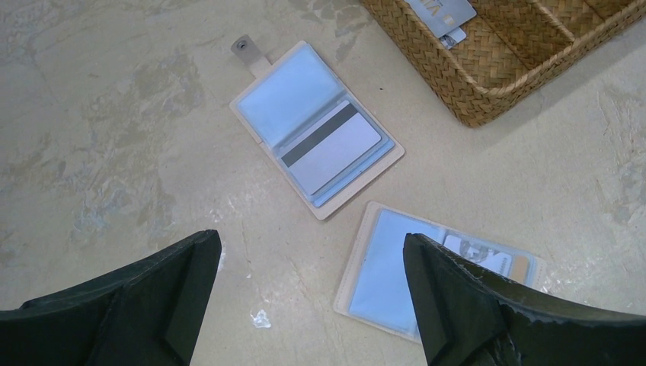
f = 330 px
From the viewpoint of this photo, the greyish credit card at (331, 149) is 12.3 in away.
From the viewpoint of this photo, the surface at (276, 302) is 12.1 in away.
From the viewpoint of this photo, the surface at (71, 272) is 13.5 in away.
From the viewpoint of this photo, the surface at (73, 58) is 15.3 in away.
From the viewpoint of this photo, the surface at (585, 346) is 1.9 in away.
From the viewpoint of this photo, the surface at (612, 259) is 10.8 in away.
